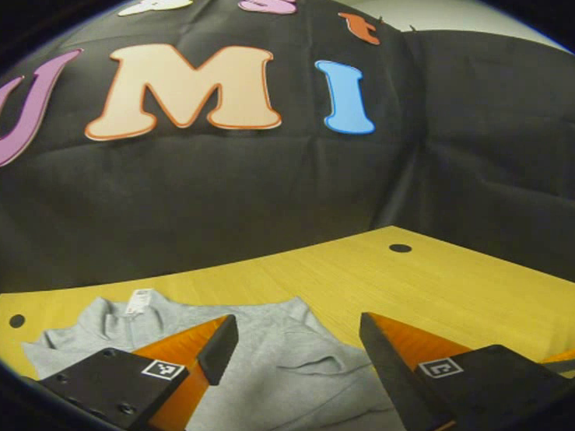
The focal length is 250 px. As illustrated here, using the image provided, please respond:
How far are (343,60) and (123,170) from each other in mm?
572

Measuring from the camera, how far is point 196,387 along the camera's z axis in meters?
0.074

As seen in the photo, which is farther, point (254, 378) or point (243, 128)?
point (243, 128)

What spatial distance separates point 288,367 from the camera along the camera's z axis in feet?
0.768

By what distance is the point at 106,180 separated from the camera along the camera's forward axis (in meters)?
0.392

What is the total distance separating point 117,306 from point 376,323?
0.419m

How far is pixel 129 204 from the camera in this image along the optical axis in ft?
1.404

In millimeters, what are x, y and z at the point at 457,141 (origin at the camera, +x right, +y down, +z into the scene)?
(500, -260, 587)

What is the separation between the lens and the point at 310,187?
56.1 centimetres

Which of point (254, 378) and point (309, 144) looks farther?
point (309, 144)

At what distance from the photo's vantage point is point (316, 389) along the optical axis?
0.648 ft

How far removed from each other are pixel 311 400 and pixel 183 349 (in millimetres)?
180

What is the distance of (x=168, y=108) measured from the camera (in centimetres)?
39.5

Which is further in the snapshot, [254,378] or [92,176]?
[92,176]

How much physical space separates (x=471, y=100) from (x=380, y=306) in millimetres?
749

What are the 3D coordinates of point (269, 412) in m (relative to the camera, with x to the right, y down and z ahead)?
(-0.021, 0.212, 0.164)

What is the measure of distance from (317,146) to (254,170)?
0.161 meters

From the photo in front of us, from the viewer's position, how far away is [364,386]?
7.63 inches

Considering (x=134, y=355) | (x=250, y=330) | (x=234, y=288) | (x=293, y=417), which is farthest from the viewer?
(x=234, y=288)

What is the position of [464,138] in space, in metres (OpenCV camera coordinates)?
(0.521, -0.275, 0.573)

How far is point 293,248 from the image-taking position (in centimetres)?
59.3

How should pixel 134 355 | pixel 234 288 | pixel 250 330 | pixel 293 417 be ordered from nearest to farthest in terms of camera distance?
pixel 134 355, pixel 293 417, pixel 250 330, pixel 234 288

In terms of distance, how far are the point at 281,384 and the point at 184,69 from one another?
1.961ft
